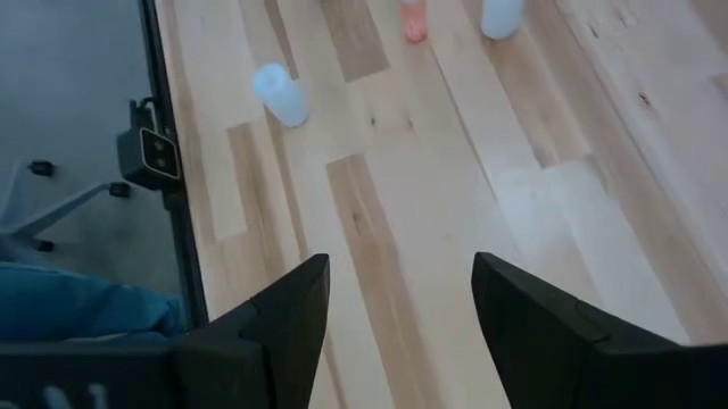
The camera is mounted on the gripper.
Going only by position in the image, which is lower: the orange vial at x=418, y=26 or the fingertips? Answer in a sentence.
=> In the image, the fingertips appear lower than the orange vial at x=418, y=26.
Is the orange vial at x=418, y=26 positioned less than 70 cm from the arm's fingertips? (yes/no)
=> yes
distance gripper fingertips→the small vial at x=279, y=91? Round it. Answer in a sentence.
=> The distance from the fingertips to the small vial at x=279, y=91 is 25 cm.
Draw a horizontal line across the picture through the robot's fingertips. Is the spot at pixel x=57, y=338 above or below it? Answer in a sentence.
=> In the picture, the spot at pixel x=57, y=338 is below the robot's fingertips.
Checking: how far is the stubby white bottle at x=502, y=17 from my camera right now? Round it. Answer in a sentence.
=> The distance between the lens and the stubby white bottle at x=502, y=17 is 32 cm.
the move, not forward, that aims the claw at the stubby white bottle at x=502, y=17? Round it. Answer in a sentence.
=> Along its own axes, the gripper should go toward the stubby white bottle at x=502, y=17 by 11 cm to the right and 10 cm up.
